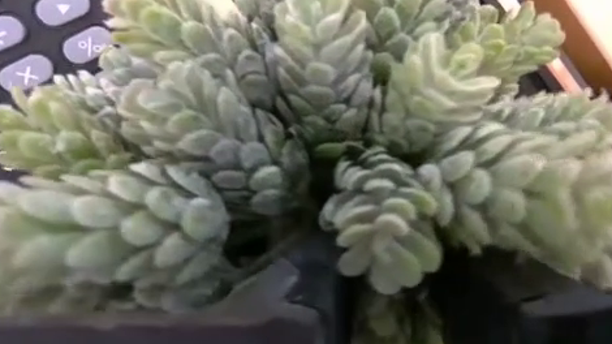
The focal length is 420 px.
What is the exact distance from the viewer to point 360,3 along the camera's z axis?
0.267ft

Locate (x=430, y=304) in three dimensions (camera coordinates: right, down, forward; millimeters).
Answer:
(25, 27, 84)

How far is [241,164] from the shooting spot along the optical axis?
0.08 m

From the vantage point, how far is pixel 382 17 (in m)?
0.08

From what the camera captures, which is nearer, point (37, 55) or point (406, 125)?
point (406, 125)

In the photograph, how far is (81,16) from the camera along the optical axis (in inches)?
6.41

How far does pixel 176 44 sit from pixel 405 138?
0.05 m

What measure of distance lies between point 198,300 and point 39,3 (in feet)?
0.46

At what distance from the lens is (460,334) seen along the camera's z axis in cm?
7.9

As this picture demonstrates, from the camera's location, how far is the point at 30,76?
0.16 metres

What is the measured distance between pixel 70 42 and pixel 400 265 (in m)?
0.15

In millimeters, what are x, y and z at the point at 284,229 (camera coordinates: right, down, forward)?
(-4, 12, 88)

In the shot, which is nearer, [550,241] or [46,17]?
[550,241]

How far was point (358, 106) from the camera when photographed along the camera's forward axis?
81 mm

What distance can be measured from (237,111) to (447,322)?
0.06 m

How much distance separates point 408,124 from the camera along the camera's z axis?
0.260 ft

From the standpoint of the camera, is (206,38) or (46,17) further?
(46,17)

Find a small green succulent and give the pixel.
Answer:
(318, 142)
